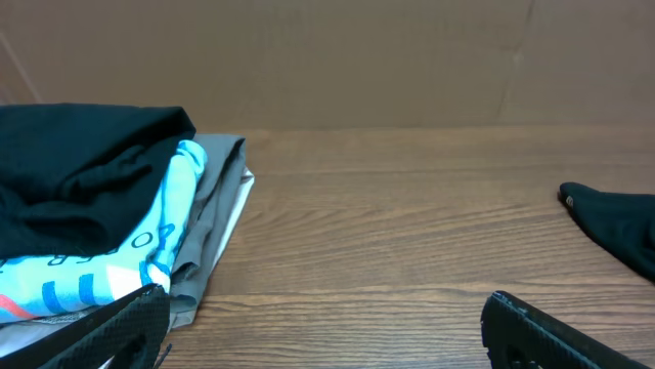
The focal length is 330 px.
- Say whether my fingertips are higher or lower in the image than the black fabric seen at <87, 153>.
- The fingertips are lower in the image.
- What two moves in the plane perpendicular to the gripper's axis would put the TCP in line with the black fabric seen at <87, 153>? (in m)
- The in-plane displacement from the gripper axis to the black fabric seen at <87, 153> amounts to 0.198 m to the left and 0.023 m down.
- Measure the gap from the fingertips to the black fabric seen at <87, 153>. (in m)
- The gap from the gripper tips to the black fabric seen at <87, 153> is around 0.270 m.
